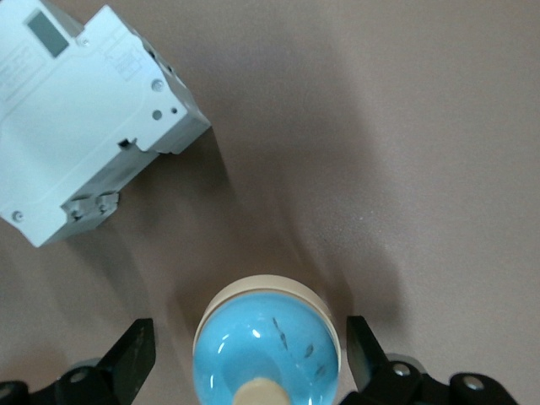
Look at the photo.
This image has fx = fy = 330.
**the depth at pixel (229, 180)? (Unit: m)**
~0.142 m.

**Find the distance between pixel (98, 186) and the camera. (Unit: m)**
~0.121 m.

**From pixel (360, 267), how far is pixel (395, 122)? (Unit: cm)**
~6.3 cm.

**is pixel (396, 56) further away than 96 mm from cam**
Yes.

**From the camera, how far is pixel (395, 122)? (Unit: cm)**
~13.6 cm.

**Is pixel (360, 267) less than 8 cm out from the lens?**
No.

